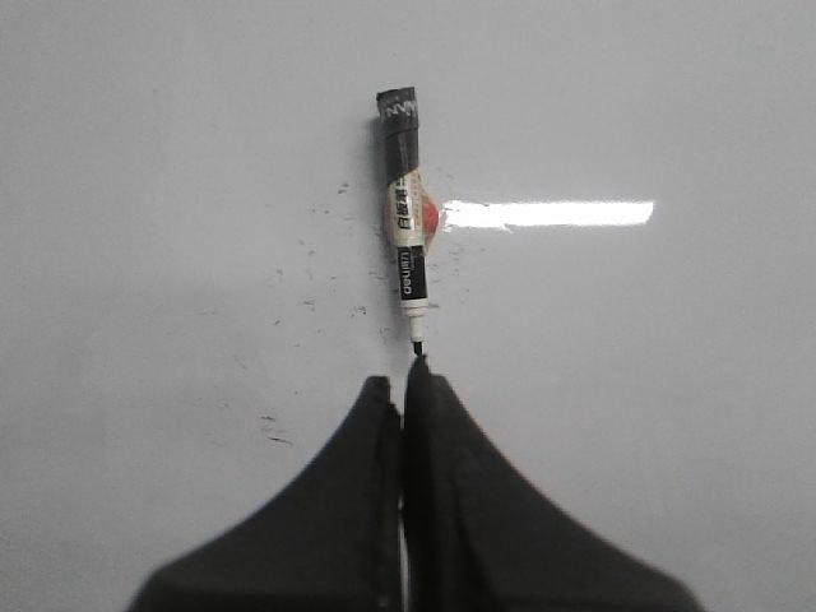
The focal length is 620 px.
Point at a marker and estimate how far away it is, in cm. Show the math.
Pixel: (395, 102)
Opposite edges: (388, 223), (422, 220)
Size in the image = sqrt((422 - 388)**2 + (223 - 220)**2) = 34 px
Real size ~ 1.8 cm
Depth = focal length * real size / size in the image = 620 * 1.8 / 34 = 32.8 cm
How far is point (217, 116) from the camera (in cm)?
33.6
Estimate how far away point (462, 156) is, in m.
0.342
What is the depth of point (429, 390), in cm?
11.1
